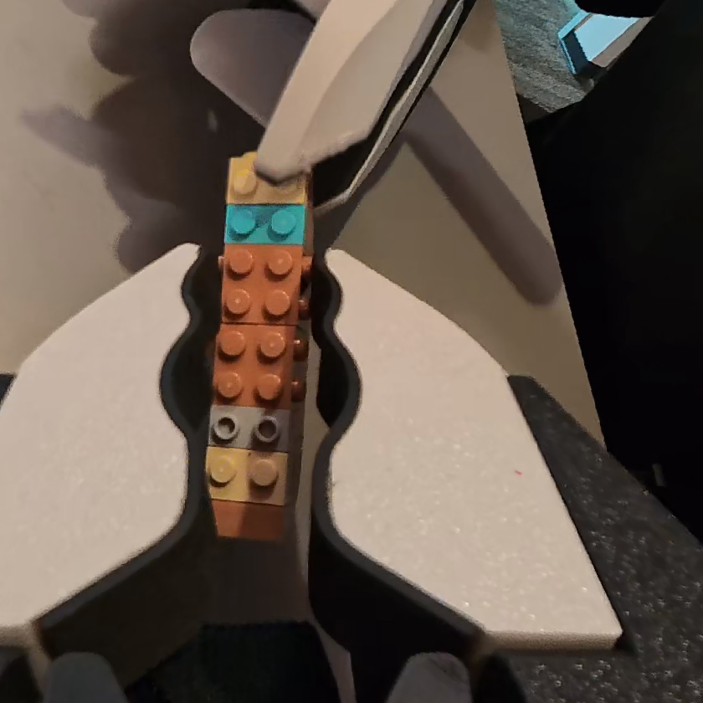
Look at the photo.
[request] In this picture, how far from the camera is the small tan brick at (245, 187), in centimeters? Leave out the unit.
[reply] 13.1
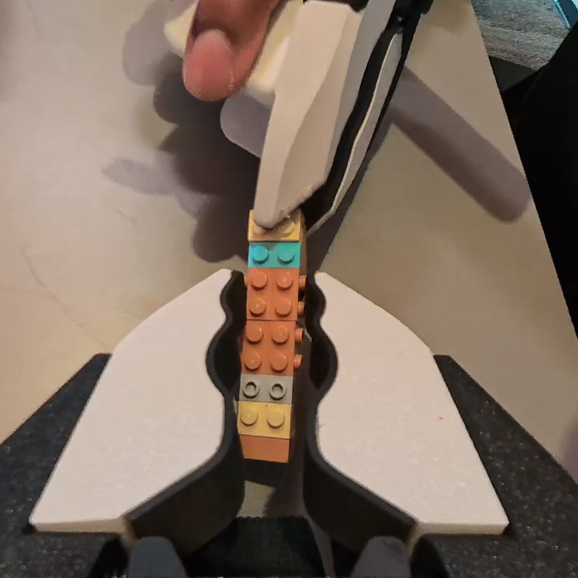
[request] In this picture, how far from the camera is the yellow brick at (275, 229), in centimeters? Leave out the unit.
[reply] 13.6
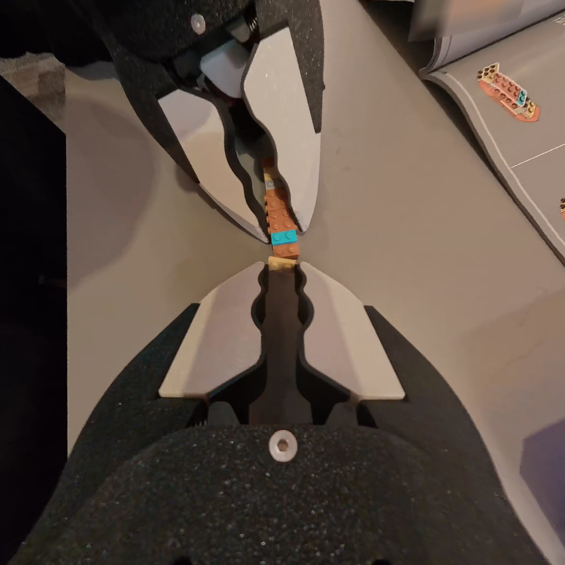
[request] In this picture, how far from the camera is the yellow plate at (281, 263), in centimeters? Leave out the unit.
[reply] 13.8
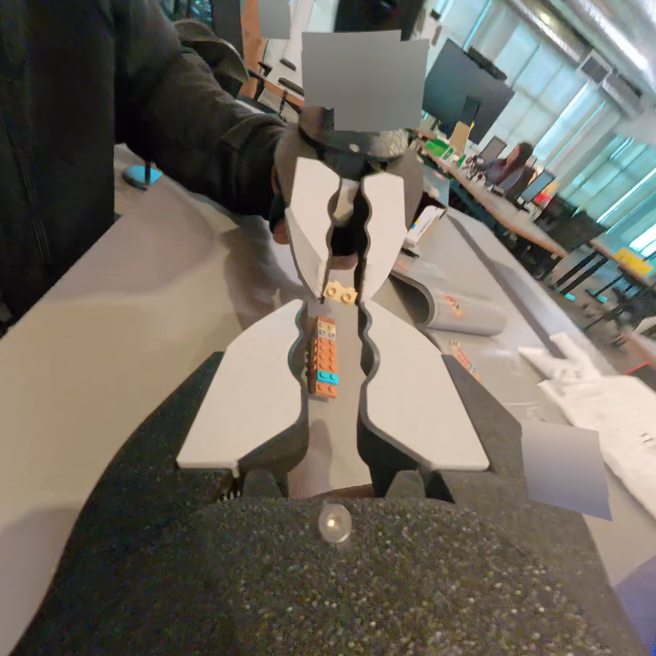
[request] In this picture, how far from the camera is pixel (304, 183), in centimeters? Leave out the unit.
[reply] 16.6
